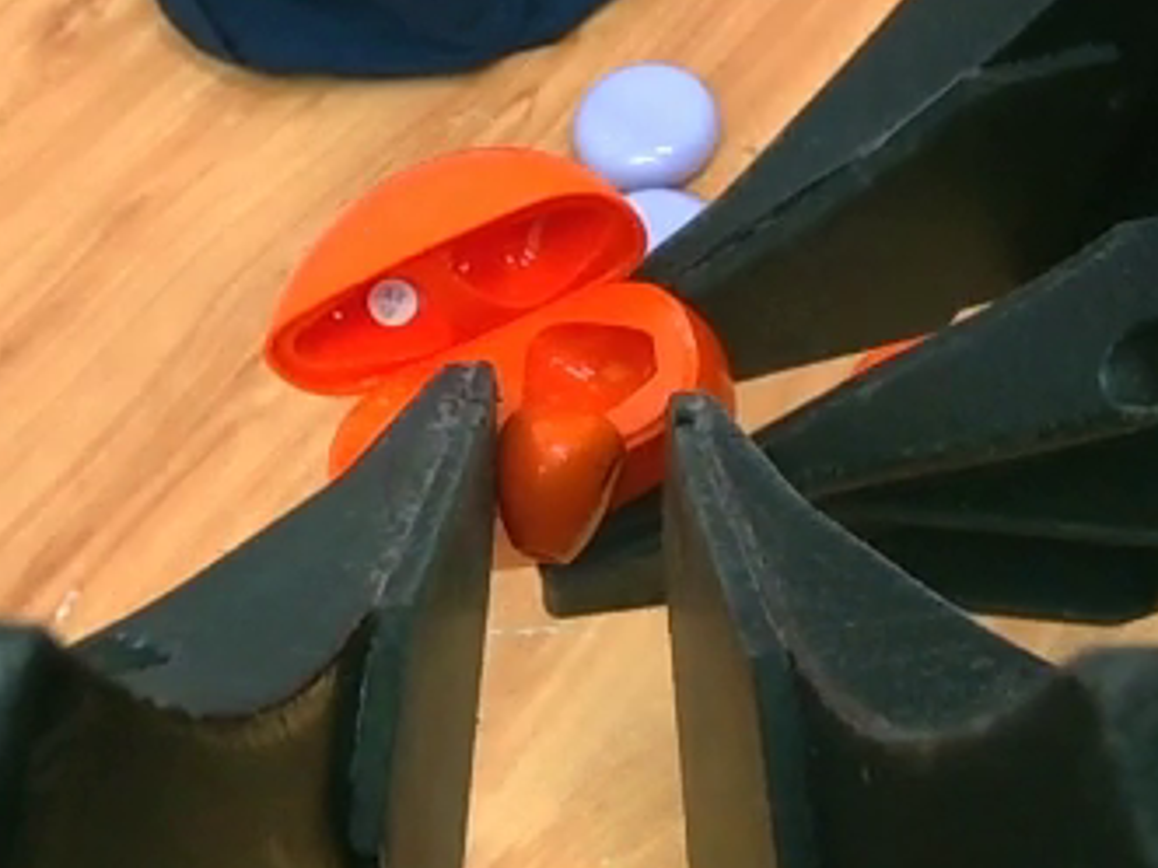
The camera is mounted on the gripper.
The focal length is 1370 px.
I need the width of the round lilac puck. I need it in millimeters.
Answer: Approx. 51mm.
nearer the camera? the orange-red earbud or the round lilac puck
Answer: The orange-red earbud.
